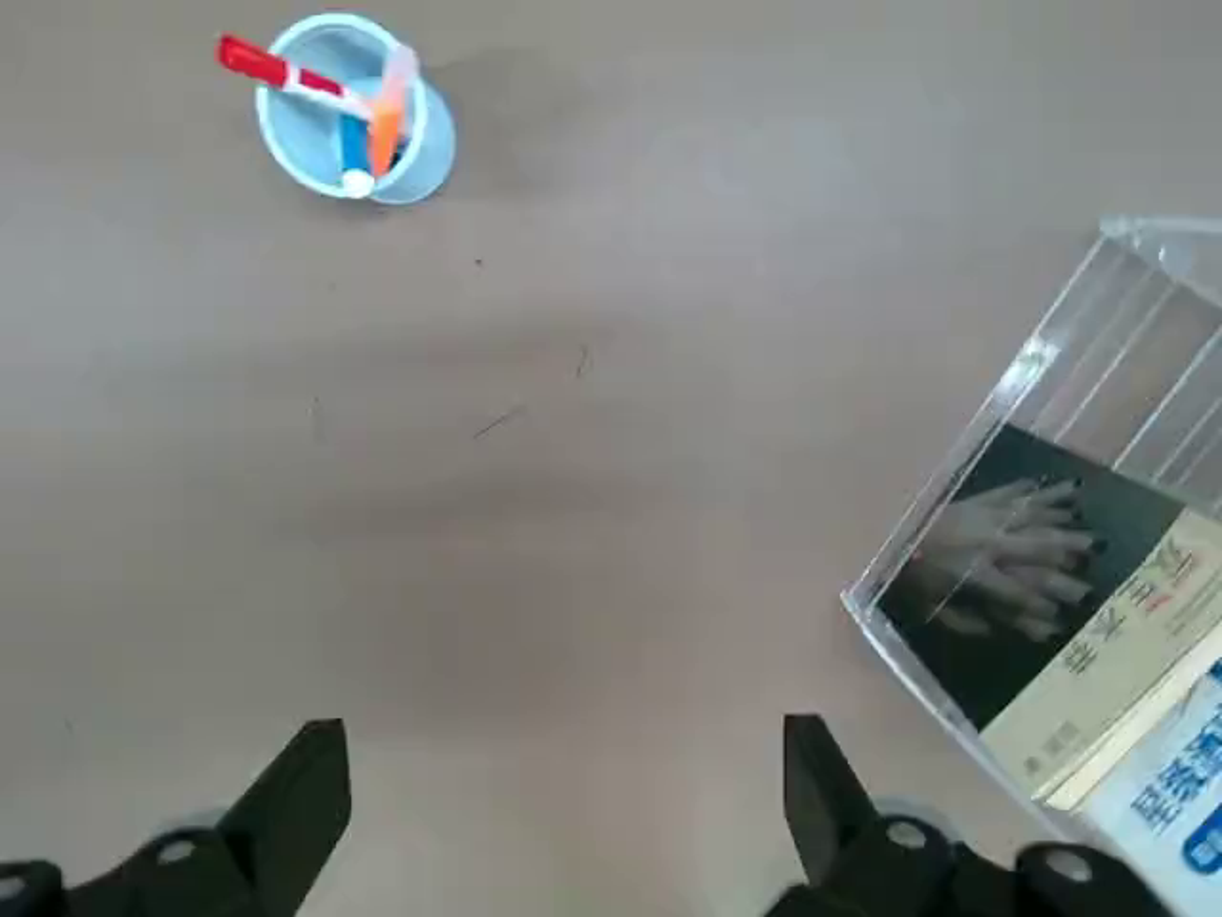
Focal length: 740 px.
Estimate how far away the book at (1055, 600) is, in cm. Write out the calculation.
True size ≈ 16.2 cm
Edge pixels: (956, 706), (1158, 492)
Size in pixels = √((1158 - 956)² + (706 - 492)²) = 294 px
Distance from the camera = focal length · true size / size in pixels = 740 · 16.2 / 294 = 40.8 cm
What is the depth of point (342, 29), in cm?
38.6
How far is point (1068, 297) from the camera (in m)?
0.496
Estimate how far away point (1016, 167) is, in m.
0.477
